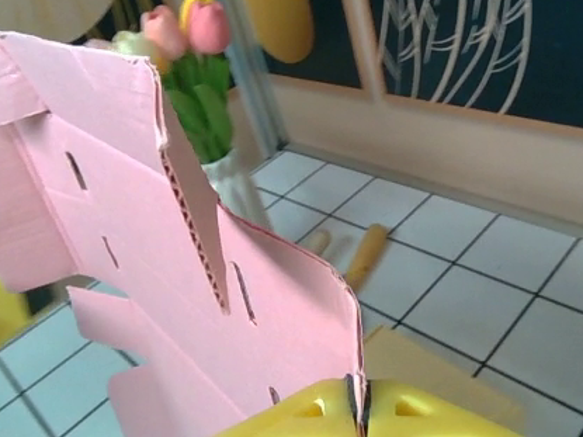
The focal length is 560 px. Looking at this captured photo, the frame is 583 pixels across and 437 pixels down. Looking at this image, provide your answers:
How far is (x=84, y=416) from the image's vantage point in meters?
0.591

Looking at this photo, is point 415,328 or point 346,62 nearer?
point 415,328

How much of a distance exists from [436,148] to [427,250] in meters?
0.162

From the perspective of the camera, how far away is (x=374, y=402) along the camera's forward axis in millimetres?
80

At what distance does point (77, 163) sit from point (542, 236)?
20.24 inches

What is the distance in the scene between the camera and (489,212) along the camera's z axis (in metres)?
0.657

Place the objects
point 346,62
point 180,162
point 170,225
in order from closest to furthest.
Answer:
point 180,162 < point 170,225 < point 346,62

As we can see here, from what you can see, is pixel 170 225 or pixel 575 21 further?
pixel 575 21

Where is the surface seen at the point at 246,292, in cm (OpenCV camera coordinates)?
(-1.2, 2.0, 15.4)

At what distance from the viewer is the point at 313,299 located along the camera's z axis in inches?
4.79

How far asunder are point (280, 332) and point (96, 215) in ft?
0.477

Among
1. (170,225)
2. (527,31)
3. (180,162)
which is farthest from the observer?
(527,31)

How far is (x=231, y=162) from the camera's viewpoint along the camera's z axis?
564 mm

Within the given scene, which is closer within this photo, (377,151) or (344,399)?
(344,399)

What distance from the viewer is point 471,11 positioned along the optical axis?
1.870 ft

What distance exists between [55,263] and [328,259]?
0.397 meters

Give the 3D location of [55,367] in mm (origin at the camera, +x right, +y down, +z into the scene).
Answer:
(-268, 170, 666)

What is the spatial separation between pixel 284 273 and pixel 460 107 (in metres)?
0.584

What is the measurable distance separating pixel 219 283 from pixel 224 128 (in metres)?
0.400

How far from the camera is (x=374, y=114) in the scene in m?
0.780

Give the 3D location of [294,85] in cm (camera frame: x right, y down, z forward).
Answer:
(0.6, -21.2, 88.6)

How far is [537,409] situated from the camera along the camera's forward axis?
0.442 metres

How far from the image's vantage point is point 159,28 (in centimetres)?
46.6
